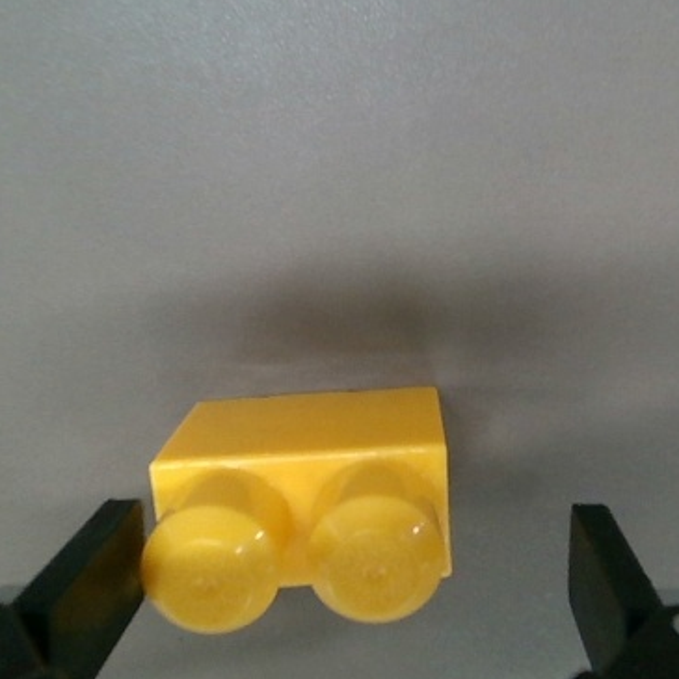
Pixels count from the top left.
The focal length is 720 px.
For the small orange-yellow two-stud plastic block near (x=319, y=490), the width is 2.4 inches.
